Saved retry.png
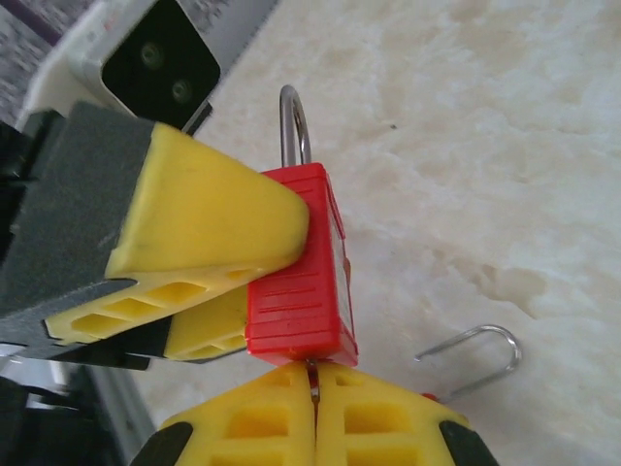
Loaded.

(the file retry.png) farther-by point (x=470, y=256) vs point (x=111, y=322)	17.1cm
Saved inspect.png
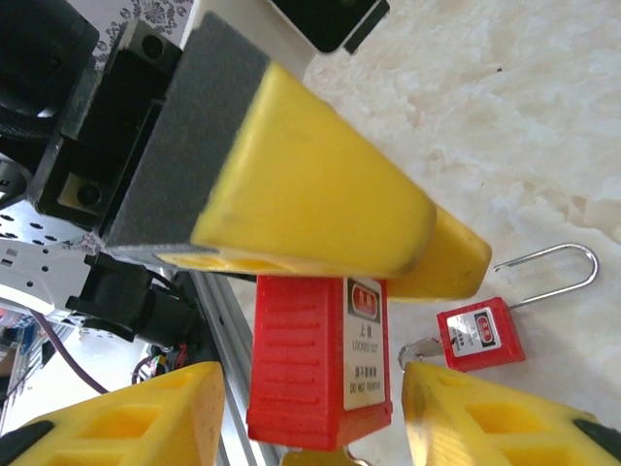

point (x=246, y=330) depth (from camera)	42.6cm
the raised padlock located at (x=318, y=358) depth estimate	7.4cm
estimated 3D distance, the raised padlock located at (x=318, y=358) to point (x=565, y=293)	23.4cm
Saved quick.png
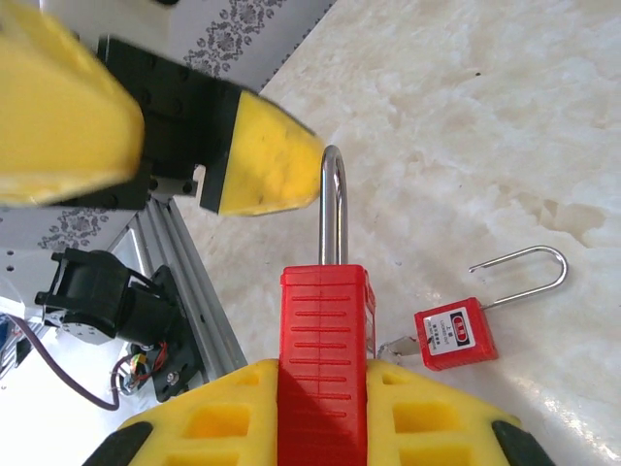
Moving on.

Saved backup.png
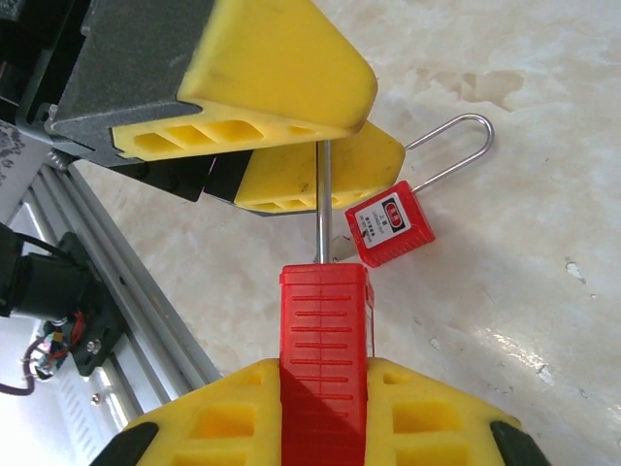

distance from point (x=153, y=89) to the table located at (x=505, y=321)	20.1cm
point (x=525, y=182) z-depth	21.9cm
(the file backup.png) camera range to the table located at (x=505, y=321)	20.3cm
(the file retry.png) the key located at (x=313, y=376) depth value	8.3cm
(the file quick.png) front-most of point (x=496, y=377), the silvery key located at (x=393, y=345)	point (x=496, y=377)
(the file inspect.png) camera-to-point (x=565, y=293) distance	24.3cm
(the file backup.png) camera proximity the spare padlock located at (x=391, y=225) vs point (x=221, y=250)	the spare padlock located at (x=391, y=225)
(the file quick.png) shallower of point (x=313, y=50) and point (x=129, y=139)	point (x=129, y=139)
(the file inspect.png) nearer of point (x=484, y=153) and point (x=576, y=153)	point (x=576, y=153)
